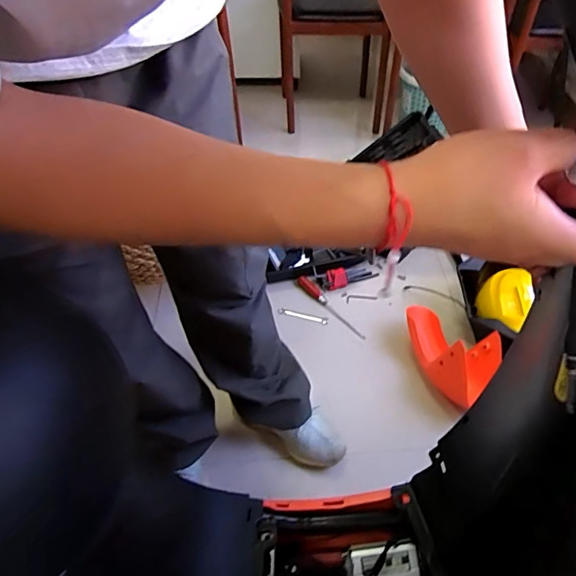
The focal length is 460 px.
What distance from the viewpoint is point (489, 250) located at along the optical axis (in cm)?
23.9

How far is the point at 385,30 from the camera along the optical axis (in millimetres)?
1602

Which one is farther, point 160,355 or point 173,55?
point 160,355

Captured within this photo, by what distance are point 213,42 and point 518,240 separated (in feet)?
1.535

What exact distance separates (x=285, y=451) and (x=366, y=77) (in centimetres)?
161.4

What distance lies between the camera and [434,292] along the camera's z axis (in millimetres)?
1225

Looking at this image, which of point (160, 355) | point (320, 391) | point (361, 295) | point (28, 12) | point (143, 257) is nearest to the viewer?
point (28, 12)

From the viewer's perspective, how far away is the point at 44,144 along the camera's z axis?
10.14 inches

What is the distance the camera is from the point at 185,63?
0.518 meters

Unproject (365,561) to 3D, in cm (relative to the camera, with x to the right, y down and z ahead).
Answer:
(11.4, 39.6, 64.3)

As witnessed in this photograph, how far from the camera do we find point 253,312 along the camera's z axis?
79.5 centimetres

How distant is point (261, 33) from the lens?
69.60 inches

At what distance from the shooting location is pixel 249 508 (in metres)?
0.649

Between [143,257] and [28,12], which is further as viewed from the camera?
[143,257]

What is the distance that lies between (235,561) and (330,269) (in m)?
0.800

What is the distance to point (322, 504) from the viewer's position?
2.210 ft

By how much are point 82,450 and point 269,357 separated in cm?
42.8

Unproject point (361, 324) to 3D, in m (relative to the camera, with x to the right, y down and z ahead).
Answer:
(0.198, 0.098, 1.204)

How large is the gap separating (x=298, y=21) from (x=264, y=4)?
261mm

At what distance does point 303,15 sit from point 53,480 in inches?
61.89

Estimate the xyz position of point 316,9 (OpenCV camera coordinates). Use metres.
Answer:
(0.109, -0.970, 1.662)

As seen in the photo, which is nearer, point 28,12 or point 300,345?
point 28,12

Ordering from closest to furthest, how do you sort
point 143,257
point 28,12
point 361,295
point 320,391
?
point 28,12
point 143,257
point 320,391
point 361,295
